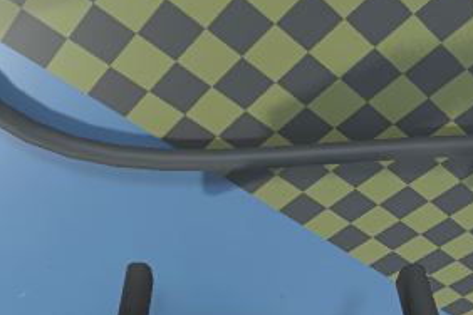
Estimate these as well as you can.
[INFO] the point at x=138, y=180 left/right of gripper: left
